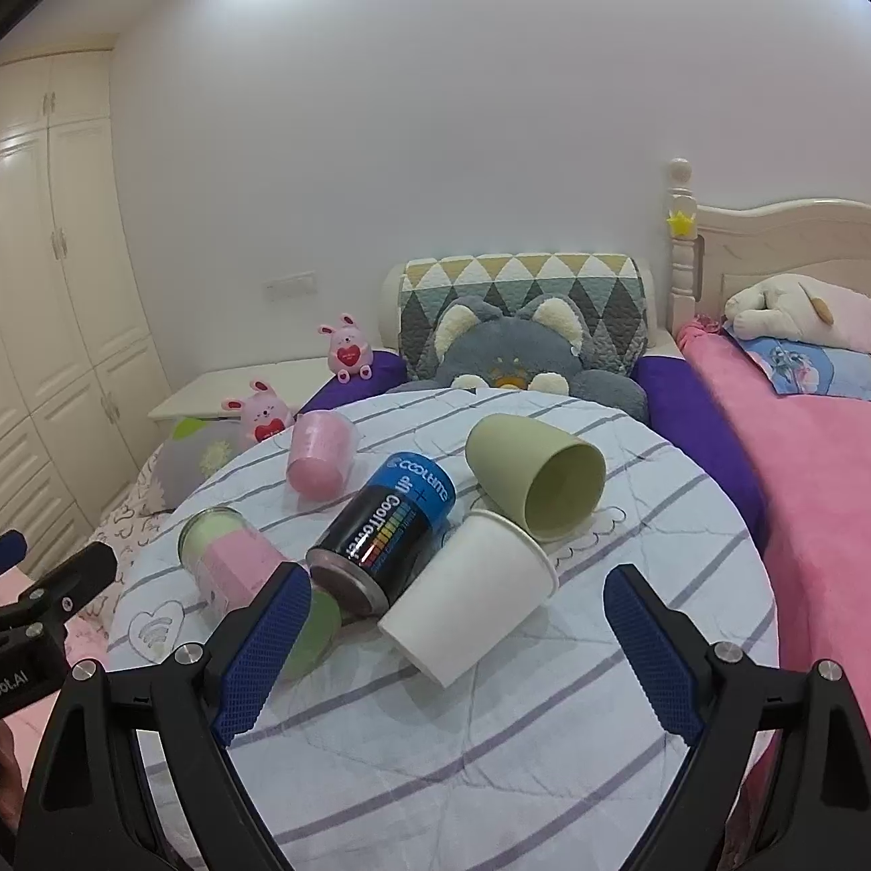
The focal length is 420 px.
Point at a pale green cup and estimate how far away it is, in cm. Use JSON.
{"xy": [535, 451], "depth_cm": 27.2}
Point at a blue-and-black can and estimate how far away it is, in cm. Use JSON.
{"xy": [364, 557], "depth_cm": 23.3}
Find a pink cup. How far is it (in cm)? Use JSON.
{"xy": [323, 437], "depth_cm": 35.8}
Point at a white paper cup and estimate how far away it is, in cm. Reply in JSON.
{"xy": [490, 575], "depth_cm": 21.0}
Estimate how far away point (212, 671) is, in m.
0.063
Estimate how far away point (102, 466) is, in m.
1.359
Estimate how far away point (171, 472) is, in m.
1.065
